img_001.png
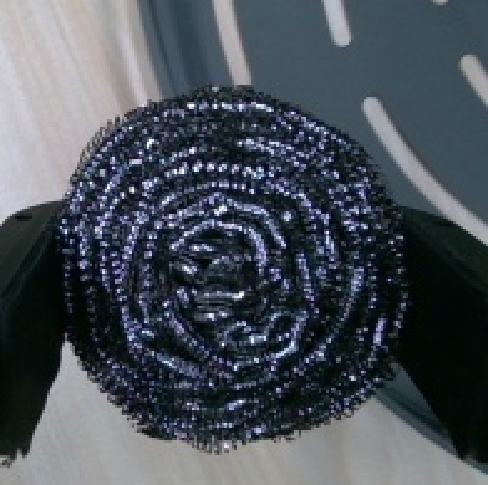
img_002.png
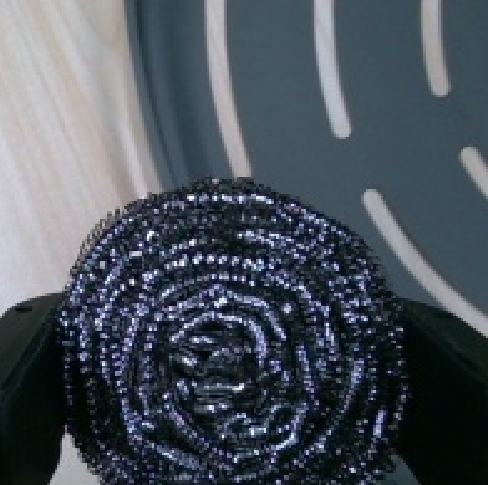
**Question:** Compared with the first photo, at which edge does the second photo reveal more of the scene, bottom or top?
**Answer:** Top

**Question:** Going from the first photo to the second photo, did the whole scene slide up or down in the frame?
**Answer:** Down

